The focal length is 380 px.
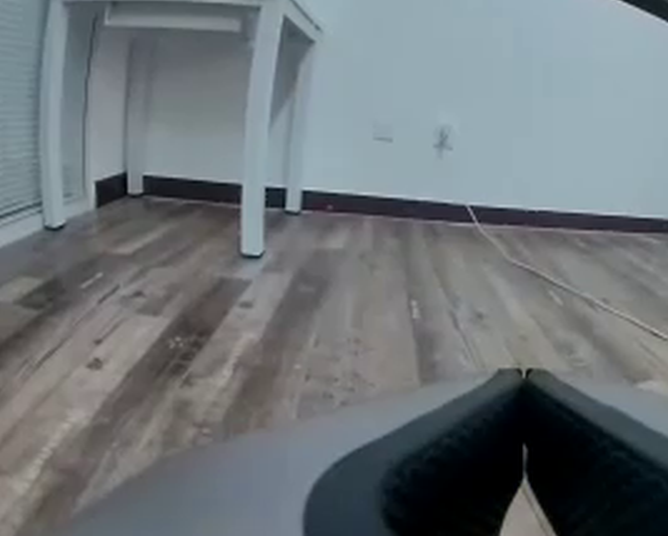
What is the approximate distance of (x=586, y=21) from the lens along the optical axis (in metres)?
1.16

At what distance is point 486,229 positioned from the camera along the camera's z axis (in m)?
1.53

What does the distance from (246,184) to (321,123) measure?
59.1 cm

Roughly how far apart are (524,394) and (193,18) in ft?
4.08

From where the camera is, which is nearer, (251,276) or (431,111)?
(251,276)

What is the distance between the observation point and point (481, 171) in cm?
151.5

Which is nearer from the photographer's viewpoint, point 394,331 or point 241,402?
point 241,402

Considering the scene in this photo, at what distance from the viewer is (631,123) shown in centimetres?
130.2

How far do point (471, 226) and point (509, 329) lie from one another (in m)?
0.84

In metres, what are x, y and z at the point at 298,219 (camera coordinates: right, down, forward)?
(-0.138, -0.185, 1.559)

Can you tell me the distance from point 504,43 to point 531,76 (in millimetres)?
190

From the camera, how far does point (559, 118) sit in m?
1.36

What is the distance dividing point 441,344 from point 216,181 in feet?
4.23

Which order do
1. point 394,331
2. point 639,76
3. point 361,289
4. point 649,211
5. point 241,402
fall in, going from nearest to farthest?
point 241,402, point 394,331, point 361,289, point 639,76, point 649,211

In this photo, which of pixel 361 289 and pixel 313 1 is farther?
pixel 313 1

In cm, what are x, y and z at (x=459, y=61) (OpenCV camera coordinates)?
(45.2, -84.1, 135.1)

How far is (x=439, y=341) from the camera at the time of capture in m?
0.77

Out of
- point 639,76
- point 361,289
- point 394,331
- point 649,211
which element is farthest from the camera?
point 649,211

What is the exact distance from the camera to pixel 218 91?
1.56 metres

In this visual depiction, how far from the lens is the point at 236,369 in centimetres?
71.3

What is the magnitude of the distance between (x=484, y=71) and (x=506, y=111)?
0.20m

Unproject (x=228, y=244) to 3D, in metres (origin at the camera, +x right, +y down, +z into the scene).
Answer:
(-0.326, -0.067, 1.278)

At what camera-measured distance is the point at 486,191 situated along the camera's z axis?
5.072 feet
